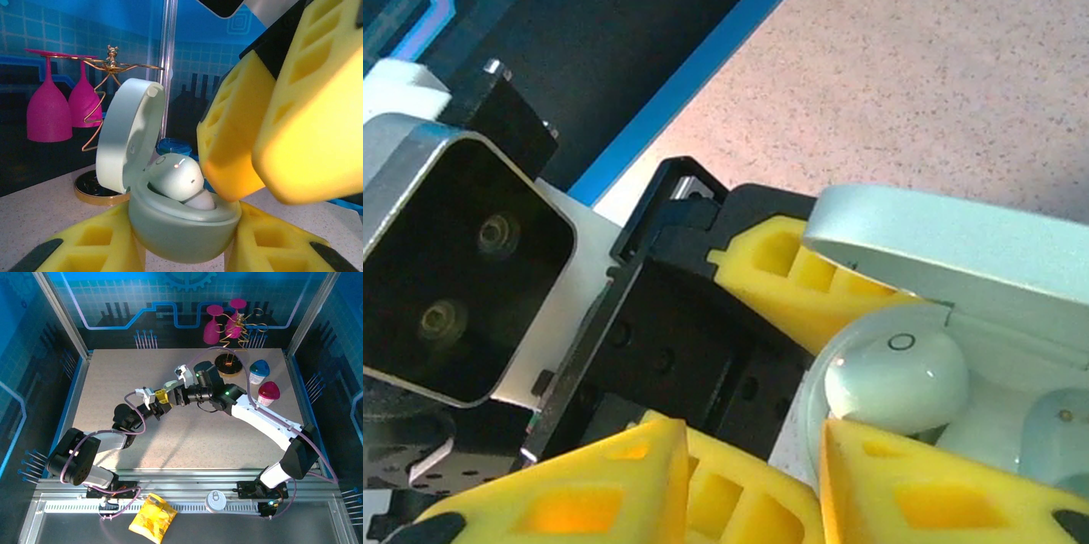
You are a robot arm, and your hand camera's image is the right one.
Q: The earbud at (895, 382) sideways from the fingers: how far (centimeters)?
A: right by 2.2 centimeters
